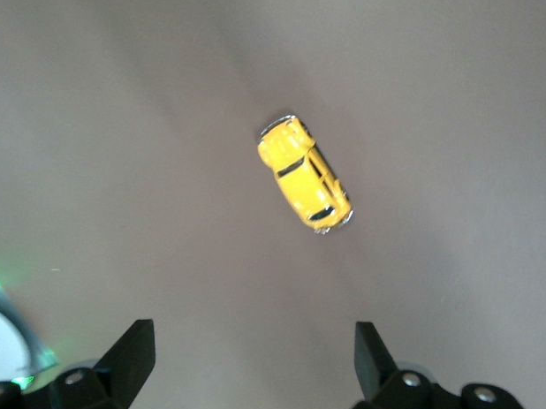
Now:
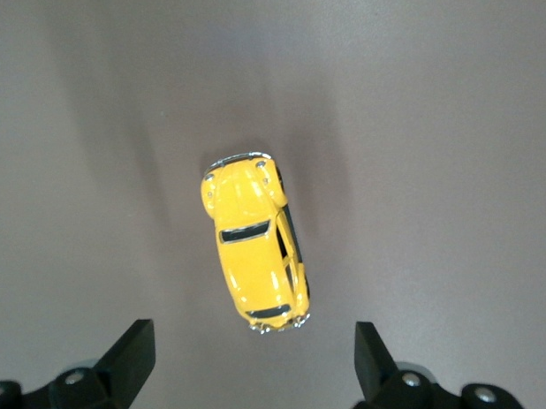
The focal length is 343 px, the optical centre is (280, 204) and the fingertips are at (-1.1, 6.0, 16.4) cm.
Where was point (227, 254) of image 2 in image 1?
[284, 185]
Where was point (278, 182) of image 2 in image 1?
[304, 131]
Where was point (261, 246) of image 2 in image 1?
[302, 173]
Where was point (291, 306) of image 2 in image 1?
[334, 207]
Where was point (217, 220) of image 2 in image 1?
[273, 166]
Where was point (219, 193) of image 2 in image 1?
[270, 150]
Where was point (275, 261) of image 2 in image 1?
[314, 180]
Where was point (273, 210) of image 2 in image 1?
[304, 149]
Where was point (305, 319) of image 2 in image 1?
[350, 216]
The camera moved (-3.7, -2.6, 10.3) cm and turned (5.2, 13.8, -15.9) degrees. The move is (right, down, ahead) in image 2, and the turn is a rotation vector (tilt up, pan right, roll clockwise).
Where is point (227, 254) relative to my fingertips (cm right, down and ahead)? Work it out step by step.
Same point in image 1: (284, 185)
Lens distortion: small
Corrected for the turn = (284, 185) rotated by (-5.2, -13.8, 15.9) degrees = (202, 206)
Disparity in y = 206 - 254 = -48 px
Pixels from centre = 206 - 204 = 2 px
Depth = (focal length · move down - pixels from centre · move ahead) / disparity = (343 · (-2.6) - 2 · 10.3) / (-48) = (-891.8 - 20.6) / (-48) = -912.4 / (-48) = 19.0 cm
Right of the camera = (x - centre x) · depth / focal length = (227 - 280) · 19.0 / 343 = -2.9 cm
Down from the camera = (y - centre y) · depth / focal length = (254 - 204) · 19.0 / 343 = 2.8 cm
From the fingertips = (right, down, depth) - fingertips = (-2.9, 2.8, 19.0) - (-1.1, 6.0, 16.4) = (-1.8, -3.2, 2.6) cm
If I closed now, would that point be between the fingertips? no
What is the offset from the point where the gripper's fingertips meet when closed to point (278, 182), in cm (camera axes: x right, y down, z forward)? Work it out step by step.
Same point in image 1: (304, 131)
Lens distortion: small
Corrected for the turn = (304, 131) rotated by (-5.2, -13.8, 15.9) degrees = (237, 160)
Disparity in x = 237 - 278 = -41 px
Pixels from centre = 237 - 280 = -43 px
Depth = (focal length · move right - pixels from centre · move ahead) / disparity = (343 · (-3.7) - (-43) · 10.3) / (-41) = (-1269.1 - (-442.9)) / (-41) = -826.2 / (-41) = 20.2 cm
Right of the camera = (x - centre x) · depth / focal length = (278 - 280) · 20.2 / 343 = -0.1 cm
Down from the camera = (y - centre y) · depth / focal length = (182 - 204) · 20.2 / 343 = -1.3 cm
From the fingertips = (right, down, depth) - fingertips = (-0.1, -1.3, 20.2) - (-1.1, 6.0, 16.4) = (1.0, -7.3, 3.8) cm
If I closed now, would that point be between the fingertips? no
